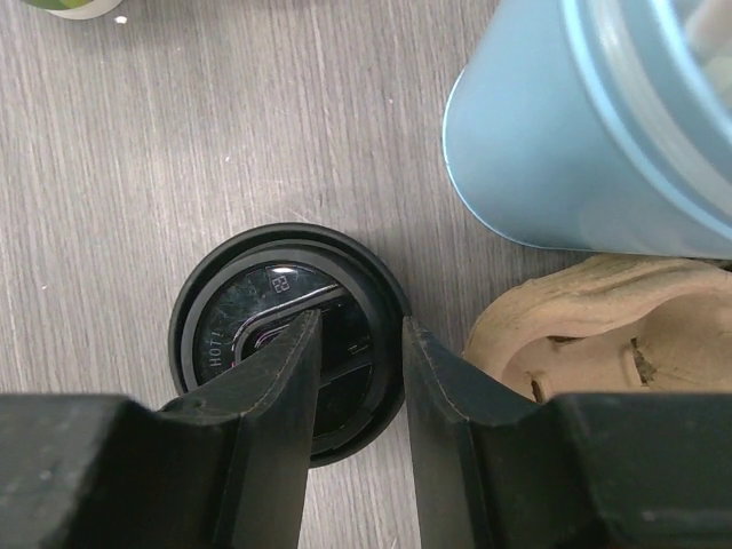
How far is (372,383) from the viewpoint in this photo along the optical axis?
0.156m

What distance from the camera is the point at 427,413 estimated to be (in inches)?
3.39

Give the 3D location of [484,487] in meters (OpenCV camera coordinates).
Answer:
(0.015, 0.027, 0.056)

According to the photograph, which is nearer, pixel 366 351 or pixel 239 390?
pixel 239 390

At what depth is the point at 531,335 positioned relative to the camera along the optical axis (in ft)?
0.465

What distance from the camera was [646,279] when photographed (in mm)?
140

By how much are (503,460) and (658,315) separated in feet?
0.507

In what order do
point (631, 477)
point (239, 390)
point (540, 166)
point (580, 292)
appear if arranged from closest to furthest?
point (631, 477), point (239, 390), point (540, 166), point (580, 292)

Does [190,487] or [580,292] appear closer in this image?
[190,487]

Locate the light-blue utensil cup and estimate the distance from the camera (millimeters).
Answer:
(583, 126), 86 millimeters

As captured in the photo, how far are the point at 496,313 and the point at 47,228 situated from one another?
0.213 metres

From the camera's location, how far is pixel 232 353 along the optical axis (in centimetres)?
15.7

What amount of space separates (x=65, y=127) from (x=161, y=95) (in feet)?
0.162

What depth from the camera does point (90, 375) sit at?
0.221 meters

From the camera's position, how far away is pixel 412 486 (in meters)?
0.222

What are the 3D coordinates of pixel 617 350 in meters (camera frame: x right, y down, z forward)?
(0.103, 0.032, 0.184)

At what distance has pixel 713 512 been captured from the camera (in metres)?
0.029

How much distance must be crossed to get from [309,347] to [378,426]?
62mm
